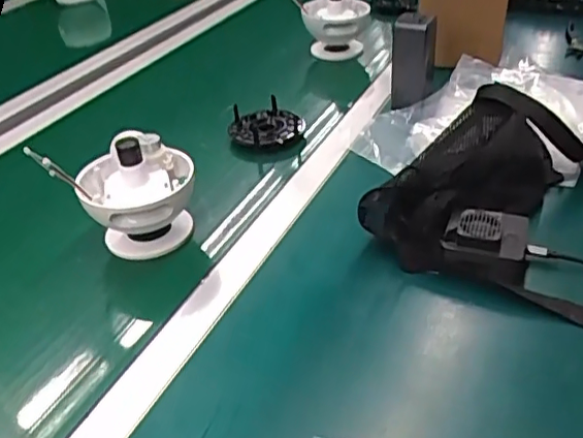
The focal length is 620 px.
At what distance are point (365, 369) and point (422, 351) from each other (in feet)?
0.17

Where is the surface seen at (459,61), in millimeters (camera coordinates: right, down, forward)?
(224, -210, 814)

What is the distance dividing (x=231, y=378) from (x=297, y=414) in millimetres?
64

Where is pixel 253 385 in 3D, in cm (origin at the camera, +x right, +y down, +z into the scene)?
(-3.1, 13.6, 50.8)

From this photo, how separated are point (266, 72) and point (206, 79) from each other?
0.10 meters

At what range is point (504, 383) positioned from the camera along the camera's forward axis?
498 millimetres

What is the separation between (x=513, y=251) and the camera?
1.871 feet

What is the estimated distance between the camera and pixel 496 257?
0.56 meters

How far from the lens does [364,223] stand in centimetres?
61.0

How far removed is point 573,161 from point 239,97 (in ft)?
1.79

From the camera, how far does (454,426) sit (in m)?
0.47

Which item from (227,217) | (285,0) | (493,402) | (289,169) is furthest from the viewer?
(285,0)

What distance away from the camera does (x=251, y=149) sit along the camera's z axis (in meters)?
0.79

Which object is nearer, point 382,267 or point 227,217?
point 382,267

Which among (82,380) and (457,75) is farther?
(457,75)

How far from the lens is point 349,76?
963 millimetres

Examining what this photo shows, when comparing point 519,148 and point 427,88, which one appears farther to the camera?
point 427,88

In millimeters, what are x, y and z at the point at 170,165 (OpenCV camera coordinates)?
(-124, -55, 646)

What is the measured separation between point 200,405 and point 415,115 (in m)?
0.47

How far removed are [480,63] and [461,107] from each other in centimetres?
9.6

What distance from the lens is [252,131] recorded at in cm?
78.7

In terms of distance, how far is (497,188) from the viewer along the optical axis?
2.153 feet

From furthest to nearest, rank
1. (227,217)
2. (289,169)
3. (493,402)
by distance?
(289,169) → (227,217) → (493,402)
